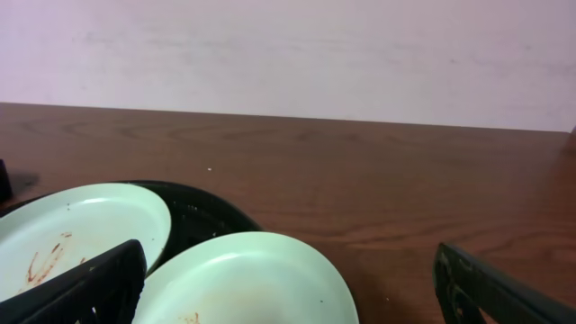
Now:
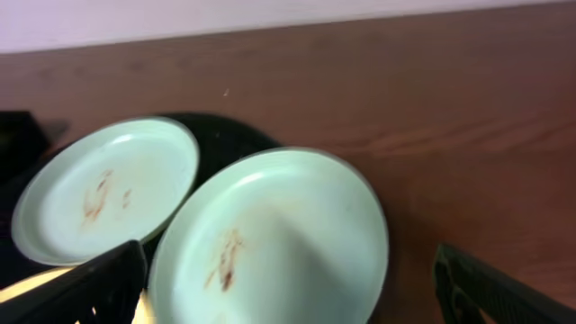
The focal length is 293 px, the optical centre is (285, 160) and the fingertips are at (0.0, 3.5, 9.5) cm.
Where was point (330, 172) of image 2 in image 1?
[305, 260]
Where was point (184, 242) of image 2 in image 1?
[137, 323]
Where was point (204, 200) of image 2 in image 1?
[168, 276]
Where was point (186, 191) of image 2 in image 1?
[153, 263]
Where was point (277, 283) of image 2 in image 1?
out of view
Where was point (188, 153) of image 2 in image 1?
[161, 223]
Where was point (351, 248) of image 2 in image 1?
out of view
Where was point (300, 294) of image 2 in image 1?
out of view
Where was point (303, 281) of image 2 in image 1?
out of view
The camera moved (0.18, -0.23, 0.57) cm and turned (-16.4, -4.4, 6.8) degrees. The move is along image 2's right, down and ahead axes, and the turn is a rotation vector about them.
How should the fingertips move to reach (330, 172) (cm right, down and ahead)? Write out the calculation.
In image 1: (305, 260)
Lens distortion: small
Corrected for the turn = (305, 260) rotated by (16.4, 4.4, -6.8) degrees = (333, 169)
Shift in x = 333 - 330 = 3 px, too small to triangulate
Depth ~ 25.4 cm
Right of the camera = (x - centre x) * depth / focal length = (330 - 285) * 25.4 / 293 = 3.9 cm
Down from the camera = (y - centre y) * depth / focal length = (172 - 160) * 25.4 / 293 = 1.0 cm
From the fingertips = (right, down, depth) - fingertips = (3.9, 1.0, 25.4) - (0.0, 3.5, 9.5) = (3.9, -2.5, 15.9) cm
Between the fingers? no
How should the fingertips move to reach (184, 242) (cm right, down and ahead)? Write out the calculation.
In image 1: (137, 323)
Lens distortion: small
Corrected for the turn = (137, 323) rotated by (16.4, 4.4, -6.8) degrees = (191, 235)
Shift in x = 191 - 184 = 7 px, too small to triangulate
Depth ~ 25.3 cm
Right of the camera = (x - centre x) * depth / focal length = (184 - 285) * 25.3 / 293 = -8.7 cm
Down from the camera = (y - centre y) * depth / focal length = (242 - 160) * 25.3 / 293 = 7.1 cm
From the fingertips = (right, down, depth) - fingertips = (-8.7, 7.1, 25.3) - (0.0, 3.5, 9.5) = (-8.7, 3.6, 15.8) cm
Between the fingers? no
